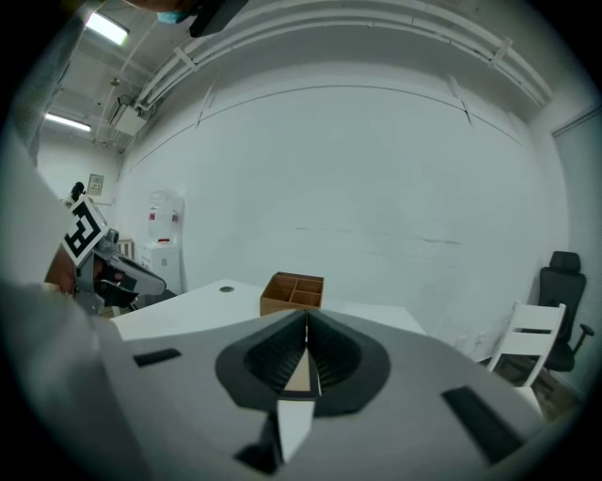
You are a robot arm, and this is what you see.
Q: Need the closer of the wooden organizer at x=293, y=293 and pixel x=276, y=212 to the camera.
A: wooden organizer at x=293, y=293
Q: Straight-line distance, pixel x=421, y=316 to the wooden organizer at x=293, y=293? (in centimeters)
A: 80.3
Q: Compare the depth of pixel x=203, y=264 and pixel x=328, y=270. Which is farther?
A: pixel x=203, y=264
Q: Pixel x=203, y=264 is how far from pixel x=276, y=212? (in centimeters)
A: 74.8
